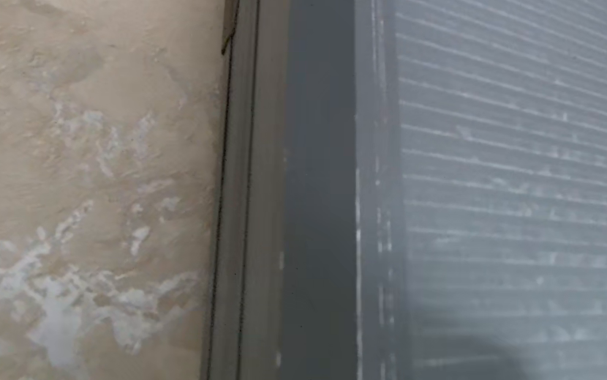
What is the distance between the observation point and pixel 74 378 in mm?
156

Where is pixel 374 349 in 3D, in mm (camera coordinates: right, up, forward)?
(12, -24, 80)

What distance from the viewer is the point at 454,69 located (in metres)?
0.105

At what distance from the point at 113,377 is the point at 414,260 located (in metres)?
0.108

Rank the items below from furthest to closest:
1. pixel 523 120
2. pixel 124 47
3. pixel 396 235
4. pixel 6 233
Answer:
pixel 124 47, pixel 6 233, pixel 523 120, pixel 396 235

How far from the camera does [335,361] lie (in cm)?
7.8

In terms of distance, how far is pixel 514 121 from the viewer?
0.108 m

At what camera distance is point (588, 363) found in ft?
0.318

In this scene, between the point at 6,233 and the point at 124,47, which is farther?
the point at 124,47

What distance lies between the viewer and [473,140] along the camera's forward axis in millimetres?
102

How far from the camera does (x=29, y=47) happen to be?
0.560 ft

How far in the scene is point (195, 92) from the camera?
18.4cm

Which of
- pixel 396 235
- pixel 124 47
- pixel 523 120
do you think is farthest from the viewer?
pixel 124 47

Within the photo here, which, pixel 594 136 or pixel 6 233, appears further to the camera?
pixel 6 233

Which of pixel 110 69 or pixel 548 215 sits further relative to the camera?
pixel 110 69

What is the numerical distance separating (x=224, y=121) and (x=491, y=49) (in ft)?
0.312

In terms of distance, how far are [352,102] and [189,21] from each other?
116 millimetres

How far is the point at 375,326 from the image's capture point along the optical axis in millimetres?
81

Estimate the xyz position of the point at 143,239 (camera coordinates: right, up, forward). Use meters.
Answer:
(-0.048, -0.014, 0.169)

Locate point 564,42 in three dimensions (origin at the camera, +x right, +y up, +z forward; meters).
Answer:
(0.072, 0.038, 0.123)

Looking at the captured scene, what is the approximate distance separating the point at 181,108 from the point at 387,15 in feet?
0.326

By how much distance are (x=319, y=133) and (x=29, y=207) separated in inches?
4.23

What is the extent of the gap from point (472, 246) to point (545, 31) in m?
0.066
